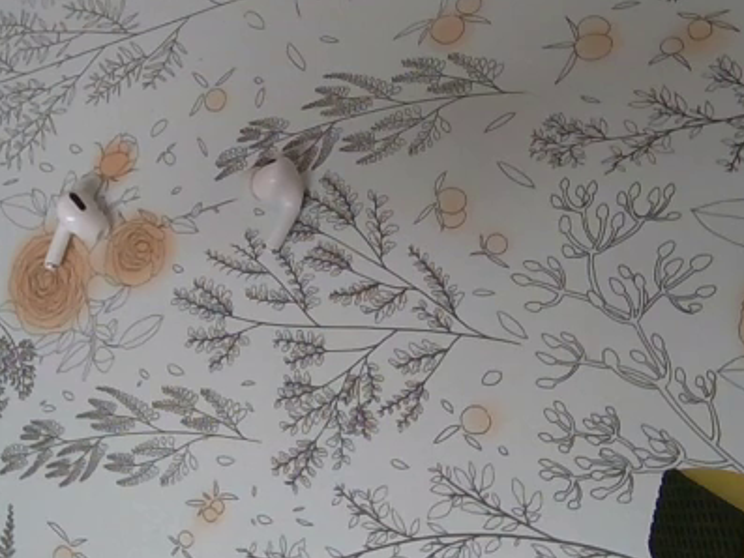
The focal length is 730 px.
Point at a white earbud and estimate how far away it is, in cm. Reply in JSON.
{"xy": [276, 184], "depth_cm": 24.9}
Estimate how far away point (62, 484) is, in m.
0.273
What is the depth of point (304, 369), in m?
0.247
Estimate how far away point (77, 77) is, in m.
0.306
